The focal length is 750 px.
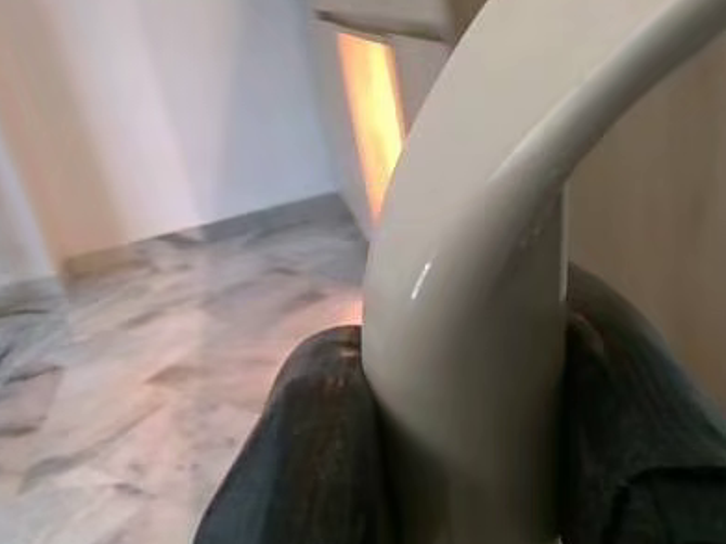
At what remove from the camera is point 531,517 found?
77 mm

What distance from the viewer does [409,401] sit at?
0.232 feet

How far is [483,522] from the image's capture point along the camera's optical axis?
0.076 m

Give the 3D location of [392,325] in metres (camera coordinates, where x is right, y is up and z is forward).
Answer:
(0.003, -0.005, 0.071)

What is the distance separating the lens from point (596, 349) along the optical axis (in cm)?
7.1

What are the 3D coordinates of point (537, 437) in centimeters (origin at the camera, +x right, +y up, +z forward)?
(1.7, -1.6, 7.2)

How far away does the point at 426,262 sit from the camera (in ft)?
0.223

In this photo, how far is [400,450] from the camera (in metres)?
0.074

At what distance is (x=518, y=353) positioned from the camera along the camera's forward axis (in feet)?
0.220

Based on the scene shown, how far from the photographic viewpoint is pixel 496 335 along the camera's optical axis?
66 millimetres

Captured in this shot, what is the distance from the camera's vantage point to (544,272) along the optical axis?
0.066 metres

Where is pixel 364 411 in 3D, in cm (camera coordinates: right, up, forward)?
(0.0, -1.3, 7.2)
